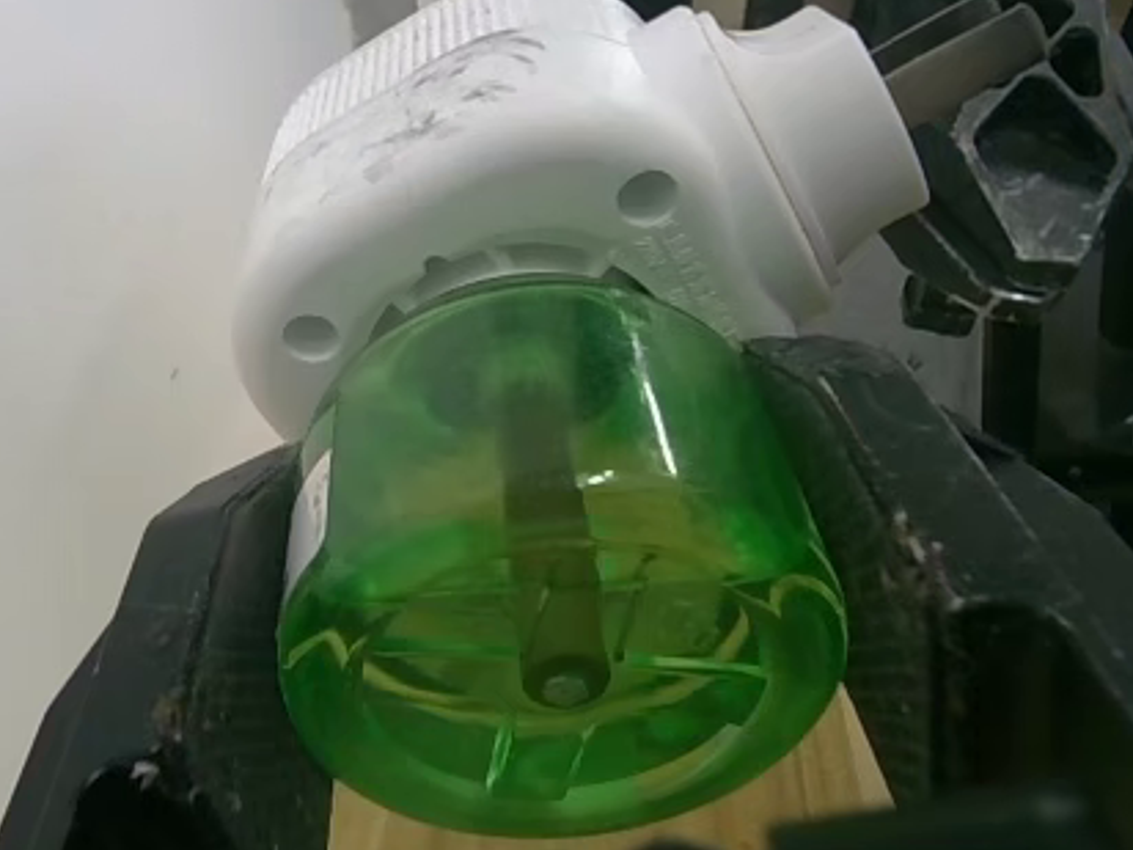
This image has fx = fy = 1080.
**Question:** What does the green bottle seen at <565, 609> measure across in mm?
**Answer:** Somewhere near 41 mm.

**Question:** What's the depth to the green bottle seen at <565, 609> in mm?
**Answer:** Estimated at 78 mm.

